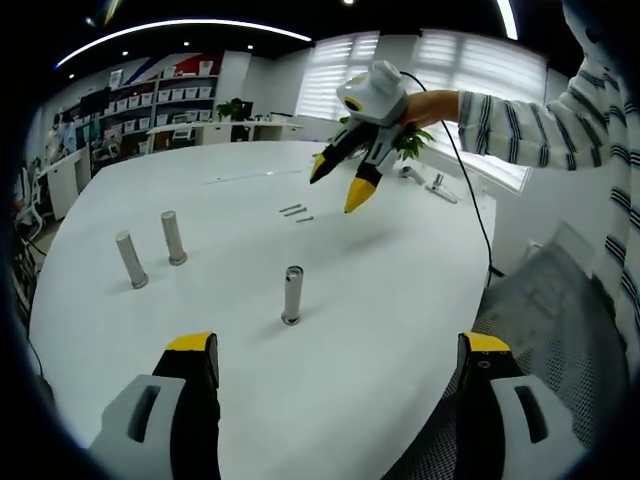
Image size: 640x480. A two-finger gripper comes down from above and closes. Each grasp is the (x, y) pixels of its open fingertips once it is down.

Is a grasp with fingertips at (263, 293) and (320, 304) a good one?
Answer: Yes

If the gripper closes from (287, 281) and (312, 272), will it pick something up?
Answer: No

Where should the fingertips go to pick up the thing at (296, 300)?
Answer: [[264, 288], [322, 303]]

